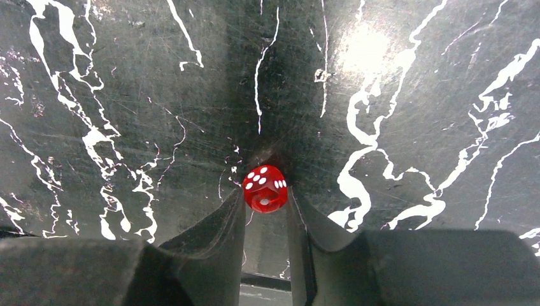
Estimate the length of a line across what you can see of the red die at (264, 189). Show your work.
Physical size: about 2.4 cm
Endpoints: (257, 167), (272, 212)
Size in pixels = sqrt((272 - 257)^2 + (212 - 167)^2) = 47 px
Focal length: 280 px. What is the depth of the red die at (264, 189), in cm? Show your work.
Depth = focal length * physical size / size in pixels = 280 * 2.4 / 47 = 14.3 cm
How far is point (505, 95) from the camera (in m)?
0.111
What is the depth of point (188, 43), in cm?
10.8
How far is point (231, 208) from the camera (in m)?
0.105
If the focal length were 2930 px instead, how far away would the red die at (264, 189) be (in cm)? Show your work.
Depth = focal length * physical size / size in pixels = 2930 * 2.4 / 47 = 149.6 cm
